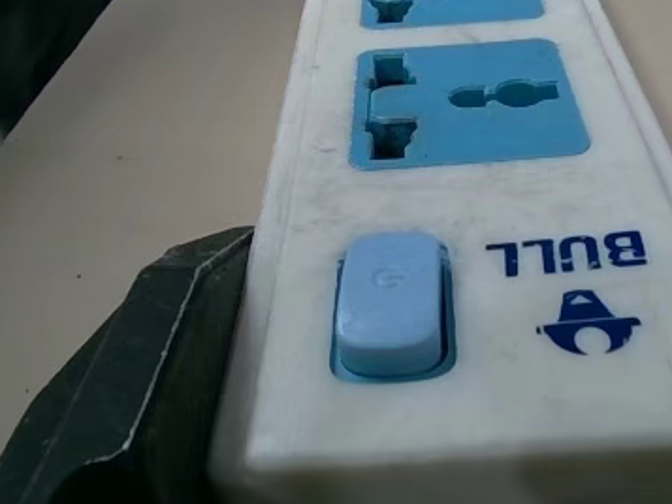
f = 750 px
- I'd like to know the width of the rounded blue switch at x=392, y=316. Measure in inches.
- 0.4 inches
